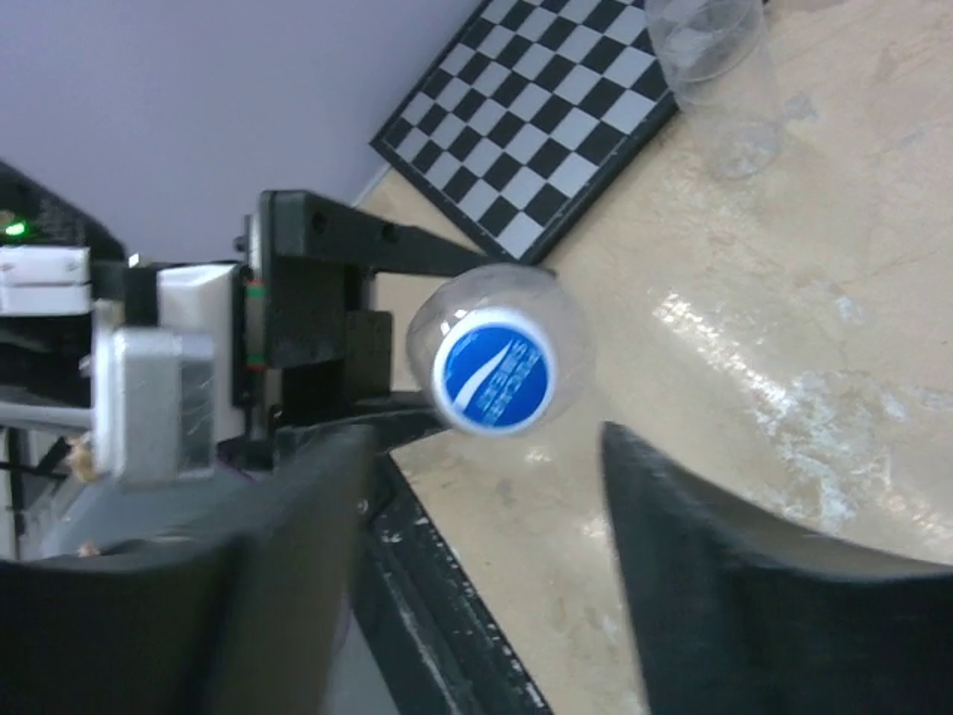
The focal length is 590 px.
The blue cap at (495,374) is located 2.5 centimeters from the end effector's fingertips.
